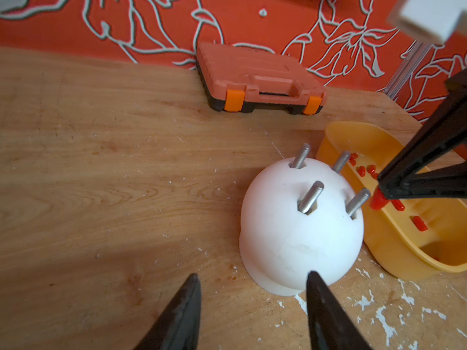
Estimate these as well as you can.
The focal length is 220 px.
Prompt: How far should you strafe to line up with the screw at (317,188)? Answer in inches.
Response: 1.8 inches right

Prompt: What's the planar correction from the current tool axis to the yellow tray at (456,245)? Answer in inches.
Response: 11.4 inches right and 5.9 inches down

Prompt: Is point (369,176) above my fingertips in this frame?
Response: yes

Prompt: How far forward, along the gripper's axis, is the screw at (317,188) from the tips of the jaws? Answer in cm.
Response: 6.6 centimetres

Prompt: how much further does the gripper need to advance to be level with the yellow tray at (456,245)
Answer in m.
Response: 0.159 metres

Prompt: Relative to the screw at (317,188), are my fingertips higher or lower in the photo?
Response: lower

